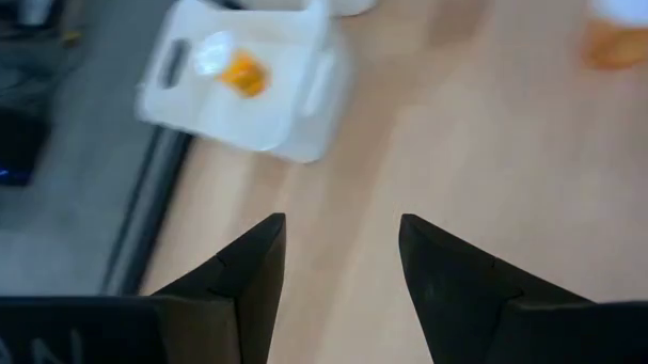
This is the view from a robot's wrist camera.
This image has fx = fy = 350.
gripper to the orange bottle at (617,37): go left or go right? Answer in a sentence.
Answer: It's right for the orange bottle at (617,37).
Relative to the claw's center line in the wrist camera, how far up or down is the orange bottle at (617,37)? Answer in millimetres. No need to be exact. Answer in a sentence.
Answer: I'd say 63 mm up.
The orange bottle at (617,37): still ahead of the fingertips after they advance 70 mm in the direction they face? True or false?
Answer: True
